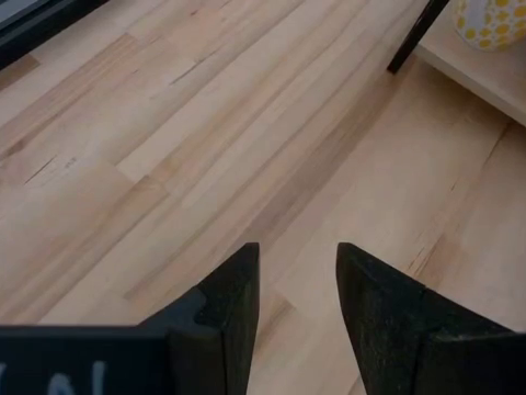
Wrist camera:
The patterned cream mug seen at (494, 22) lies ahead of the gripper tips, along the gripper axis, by 25 centimeters.
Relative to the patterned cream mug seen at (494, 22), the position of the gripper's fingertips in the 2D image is lower.
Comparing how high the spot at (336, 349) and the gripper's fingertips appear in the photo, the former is lower.
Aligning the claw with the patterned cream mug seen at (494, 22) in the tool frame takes 19 centimeters to the right and 10 centimeters up.
